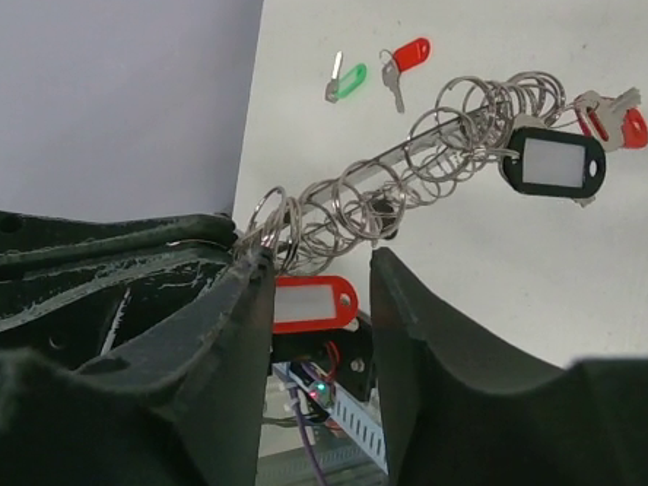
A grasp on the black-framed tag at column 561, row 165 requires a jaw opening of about 2.1 centimetres.
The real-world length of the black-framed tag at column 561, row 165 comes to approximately 3.2 centimetres.
